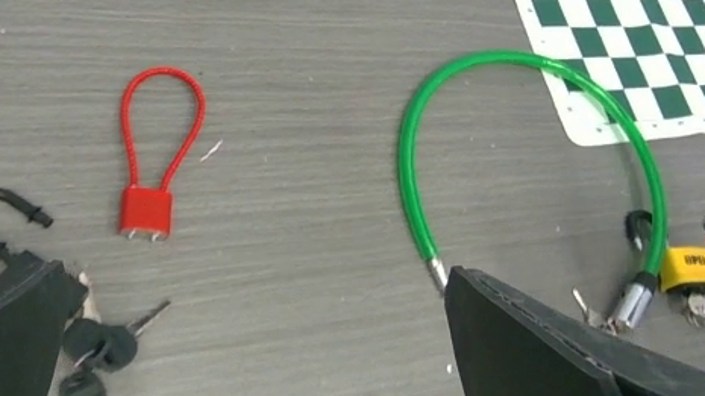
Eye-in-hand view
Question: If someone wants to set a spoon beside the key at <81, 390> on the side opposite the gripper, which side, right or left, in the camera's view should they use?
Answer: Left

Question: Suppose the lens faces south horizontally: is the key at <81, 390> more to the east or west of the image centre?
Answer: East

